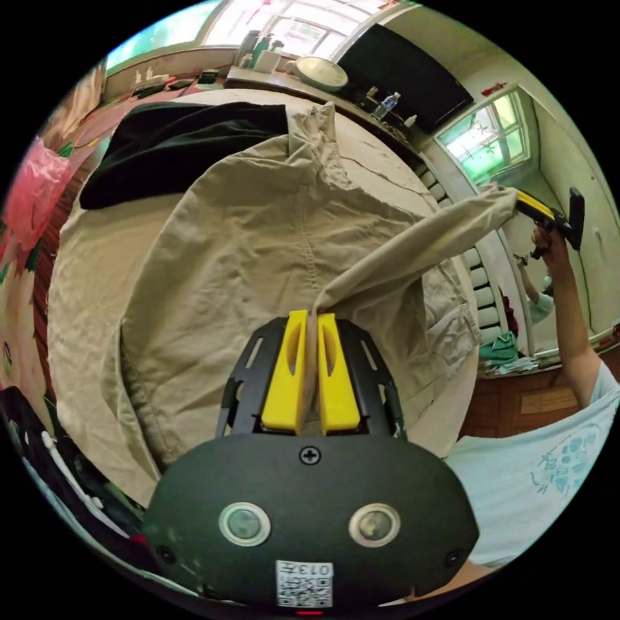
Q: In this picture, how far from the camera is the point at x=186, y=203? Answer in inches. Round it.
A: 6 in
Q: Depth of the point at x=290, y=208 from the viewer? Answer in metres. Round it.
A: 0.24 m
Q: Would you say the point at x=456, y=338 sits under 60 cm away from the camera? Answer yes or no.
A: yes
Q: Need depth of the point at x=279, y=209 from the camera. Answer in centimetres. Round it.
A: 23 cm
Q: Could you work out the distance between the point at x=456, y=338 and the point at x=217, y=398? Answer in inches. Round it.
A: 21 in
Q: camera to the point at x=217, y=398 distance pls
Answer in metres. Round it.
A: 0.14 m
